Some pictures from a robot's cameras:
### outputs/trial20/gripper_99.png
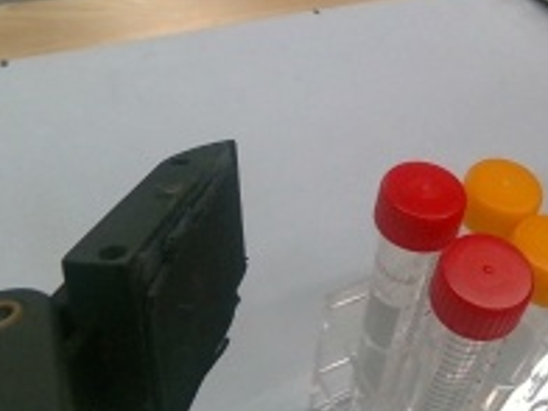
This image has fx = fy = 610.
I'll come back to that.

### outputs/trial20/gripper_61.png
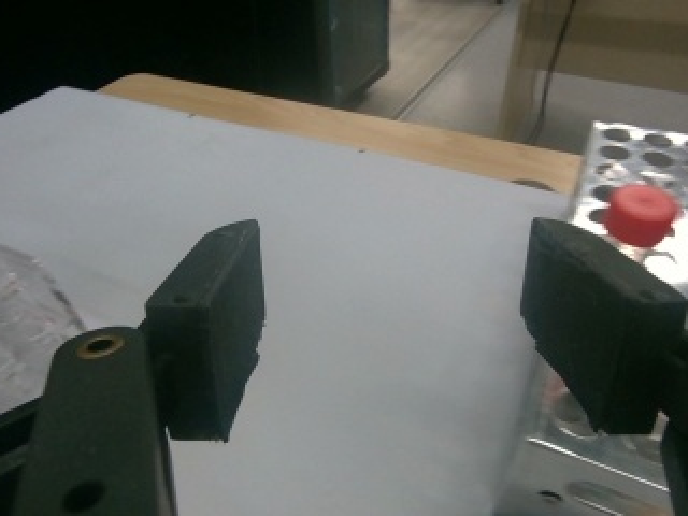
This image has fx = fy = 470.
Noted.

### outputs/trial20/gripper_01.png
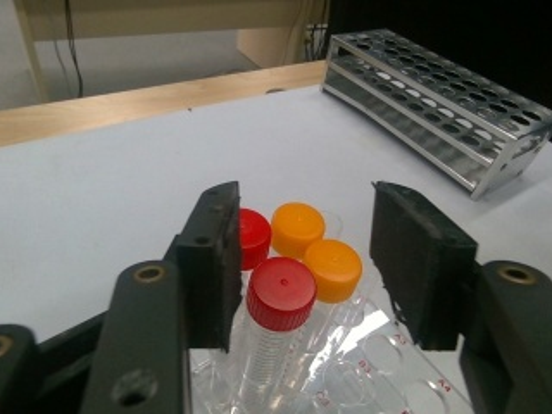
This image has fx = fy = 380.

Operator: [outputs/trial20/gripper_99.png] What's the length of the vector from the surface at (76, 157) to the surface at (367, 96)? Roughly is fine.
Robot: approx. 166 mm
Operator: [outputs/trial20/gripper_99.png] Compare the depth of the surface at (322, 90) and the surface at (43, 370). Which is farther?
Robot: the surface at (322, 90)
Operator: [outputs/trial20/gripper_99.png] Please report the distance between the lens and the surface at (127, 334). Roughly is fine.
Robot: approx. 70 mm
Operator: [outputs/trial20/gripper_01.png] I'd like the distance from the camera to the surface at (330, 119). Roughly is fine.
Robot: approx. 451 mm
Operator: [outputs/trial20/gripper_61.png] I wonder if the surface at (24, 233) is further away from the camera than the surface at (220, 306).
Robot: yes
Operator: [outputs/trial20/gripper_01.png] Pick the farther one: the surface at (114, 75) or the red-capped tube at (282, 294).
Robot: the surface at (114, 75)
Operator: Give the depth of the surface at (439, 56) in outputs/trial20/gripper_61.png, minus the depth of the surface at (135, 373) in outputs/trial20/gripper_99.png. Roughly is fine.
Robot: 2305 mm
